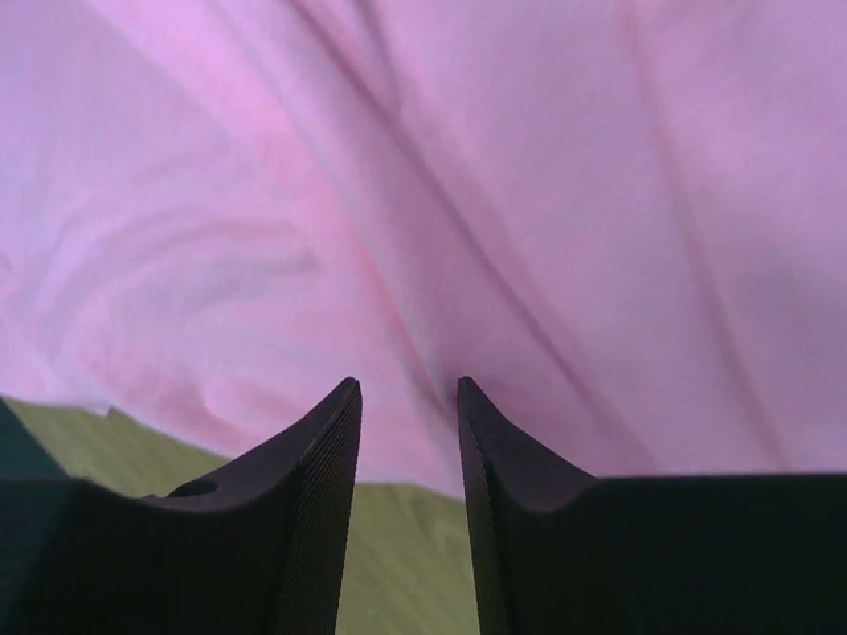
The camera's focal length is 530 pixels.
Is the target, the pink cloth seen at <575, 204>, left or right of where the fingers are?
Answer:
Right
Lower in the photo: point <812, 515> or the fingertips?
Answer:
Point <812, 515>
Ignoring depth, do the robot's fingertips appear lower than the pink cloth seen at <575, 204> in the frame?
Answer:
Yes
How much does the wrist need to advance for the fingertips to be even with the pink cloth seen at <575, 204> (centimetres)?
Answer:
4.5 centimetres
